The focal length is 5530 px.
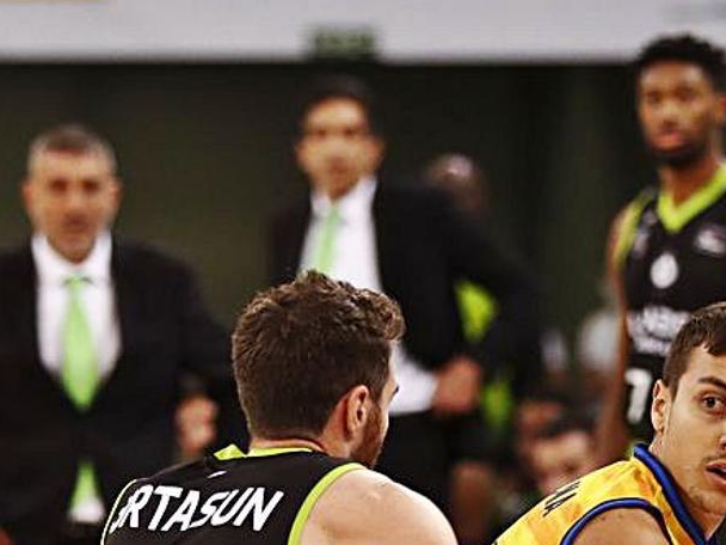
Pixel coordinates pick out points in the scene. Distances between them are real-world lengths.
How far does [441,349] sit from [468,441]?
1.30 metres

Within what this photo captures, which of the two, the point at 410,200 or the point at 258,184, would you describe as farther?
the point at 258,184

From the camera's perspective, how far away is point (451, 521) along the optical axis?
659 inches

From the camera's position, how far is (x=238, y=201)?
23.7 meters

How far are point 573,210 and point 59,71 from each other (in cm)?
252

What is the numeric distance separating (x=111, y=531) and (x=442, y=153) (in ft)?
51.8

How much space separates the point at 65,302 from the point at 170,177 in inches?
332

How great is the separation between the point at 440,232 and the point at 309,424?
7.68 meters

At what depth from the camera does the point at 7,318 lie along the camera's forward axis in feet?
49.9

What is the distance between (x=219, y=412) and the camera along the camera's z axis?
14940 mm

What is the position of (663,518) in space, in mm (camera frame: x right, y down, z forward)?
(459, 375, 8452)

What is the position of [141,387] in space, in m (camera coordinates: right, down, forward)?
(-0.61, 0.32, 15.16)

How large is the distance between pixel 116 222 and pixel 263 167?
1.19 meters

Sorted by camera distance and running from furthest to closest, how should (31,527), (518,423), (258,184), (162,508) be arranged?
(258,184)
(518,423)
(31,527)
(162,508)

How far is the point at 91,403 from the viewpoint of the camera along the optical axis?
1510 centimetres

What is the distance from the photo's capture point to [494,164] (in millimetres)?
24682

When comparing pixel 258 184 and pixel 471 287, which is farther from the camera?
pixel 258 184

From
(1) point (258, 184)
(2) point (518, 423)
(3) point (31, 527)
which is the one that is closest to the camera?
(3) point (31, 527)

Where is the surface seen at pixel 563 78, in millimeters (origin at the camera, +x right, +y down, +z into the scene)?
(878, -852, 24255)

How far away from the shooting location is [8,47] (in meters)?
18.8

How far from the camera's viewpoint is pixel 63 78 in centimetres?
2333

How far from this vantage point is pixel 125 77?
23.6 meters

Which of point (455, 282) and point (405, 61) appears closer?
point (455, 282)
